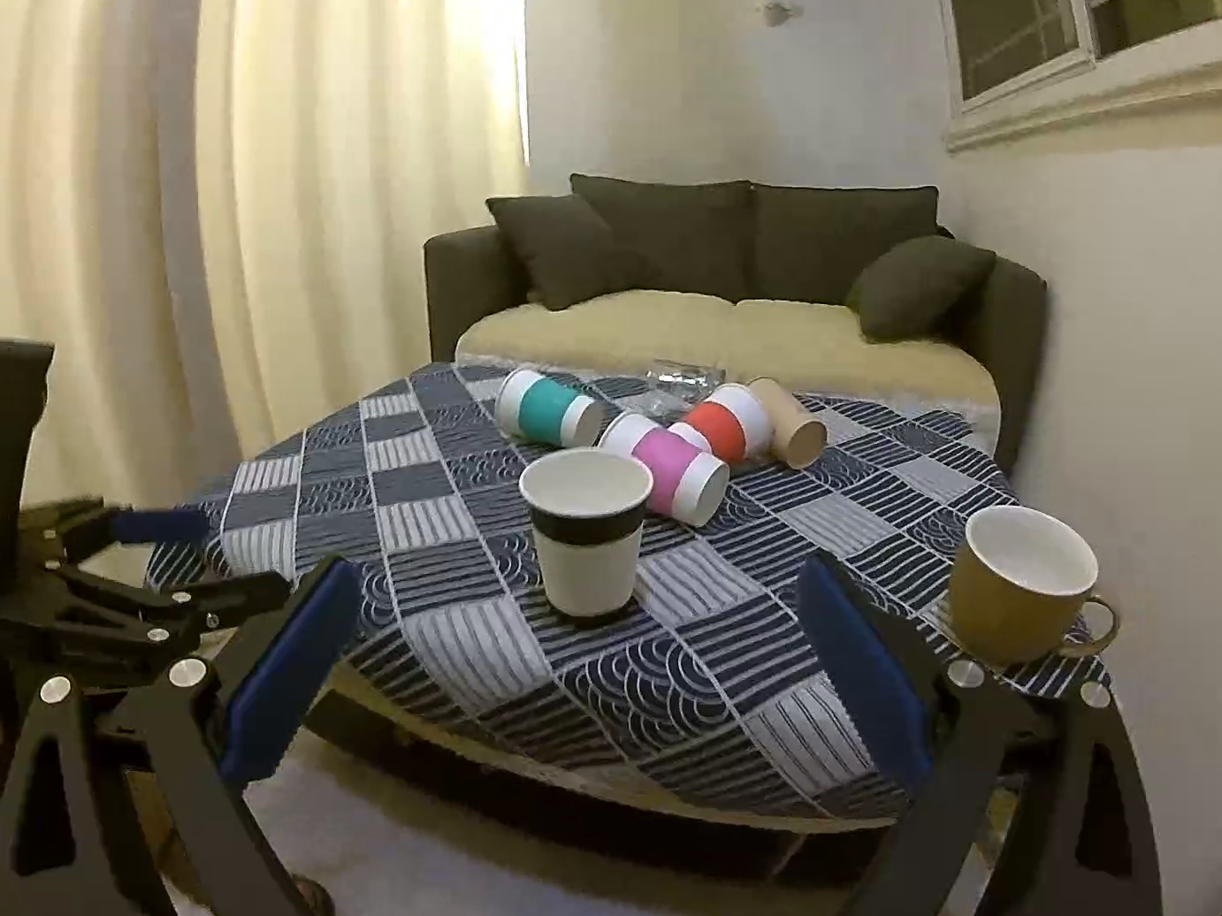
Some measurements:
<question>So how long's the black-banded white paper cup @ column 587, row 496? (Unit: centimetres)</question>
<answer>10.1 centimetres, roughly.</answer>
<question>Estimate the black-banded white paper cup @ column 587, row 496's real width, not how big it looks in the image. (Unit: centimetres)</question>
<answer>roughly 6.0 centimetres</answer>
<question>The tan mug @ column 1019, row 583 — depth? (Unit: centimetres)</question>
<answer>Around 20.5 centimetres.</answer>
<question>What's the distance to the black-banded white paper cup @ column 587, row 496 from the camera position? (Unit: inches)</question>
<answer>Approximately 11.8 inches.</answer>
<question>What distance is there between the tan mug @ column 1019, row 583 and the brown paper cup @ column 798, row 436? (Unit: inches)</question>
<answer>Approximately 10.8 inches.</answer>
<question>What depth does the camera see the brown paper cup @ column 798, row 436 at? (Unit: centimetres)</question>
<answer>Estimated at 46.9 centimetres.</answer>
